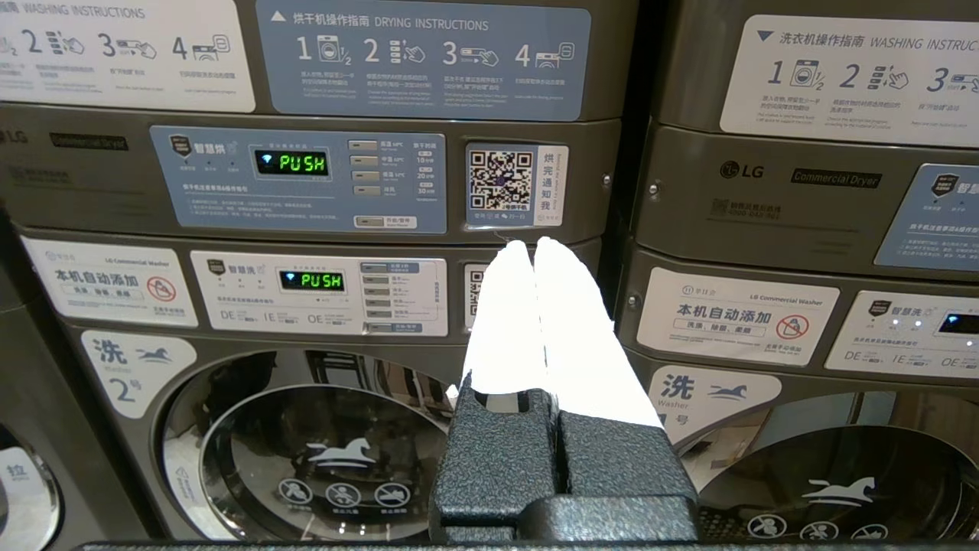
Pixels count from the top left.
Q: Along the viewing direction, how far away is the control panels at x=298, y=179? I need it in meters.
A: 0.496 meters
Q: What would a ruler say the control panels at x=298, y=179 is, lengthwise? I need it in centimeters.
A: 27.7 centimeters
